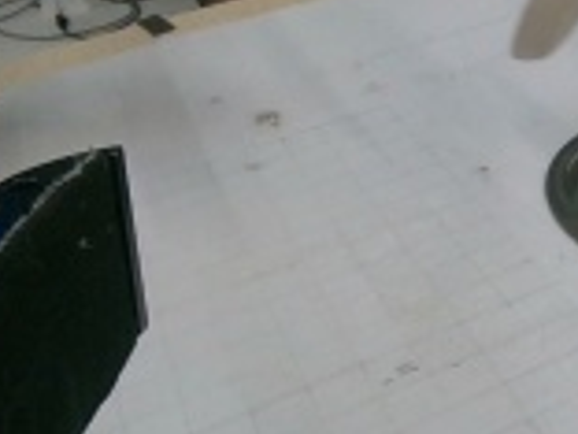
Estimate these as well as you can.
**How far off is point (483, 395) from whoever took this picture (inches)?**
12 in

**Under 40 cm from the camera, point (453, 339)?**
yep

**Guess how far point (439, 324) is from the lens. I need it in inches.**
14 in

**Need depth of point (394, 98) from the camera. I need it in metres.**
0.52 m

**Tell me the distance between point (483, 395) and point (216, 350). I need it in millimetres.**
120 mm

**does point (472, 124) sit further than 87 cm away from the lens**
nope

